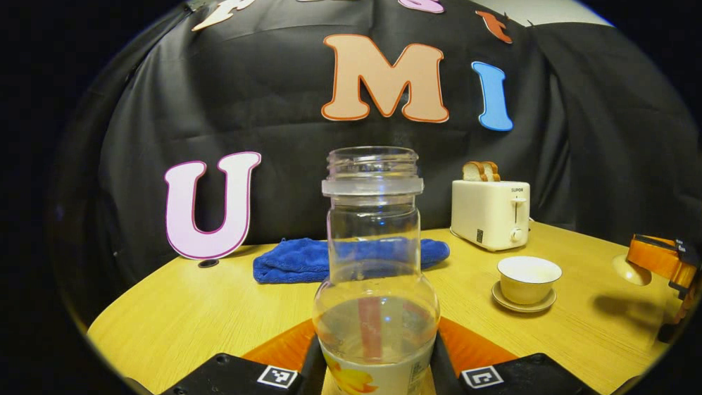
**Question:** What's the z-distance of the spot at (212, 167) from the camera? Tell me briefly.
**Answer:** Close to 0.482 meters.

**Question:** Now determine: the spot at (351, 159) or the spot at (508, 210), which is farther from the camera? Tell me briefly.
**Answer:** The spot at (508, 210) is further.

**Question:** how much behind the spot at (353, 243) is the spot at (425, 148)
Tell me briefly.
**Answer:** The gap is 0.489 meters.

**Question:** Looking at this photo, would you say the spot at (268, 334) is nearer to the camera than the spot at (325, 291)? Write 1 for yes and 0 for no.
**Answer:** 0

**Question:** What's the 3D distance the spot at (353, 243) to the spot at (325, 291)? Tell me briefly.
**Answer:** About 0.030 meters.

**Question:** Find the distance between the spot at (425, 148) and the spot at (351, 159). Tell me briefly.
**Answer:** Just about 0.545 meters.

**Question:** Measure the straight-line distance from the spot at (212, 167) to the spot at (268, 334). Tell me briefly.
**Answer:** They're about 0.459 meters apart.

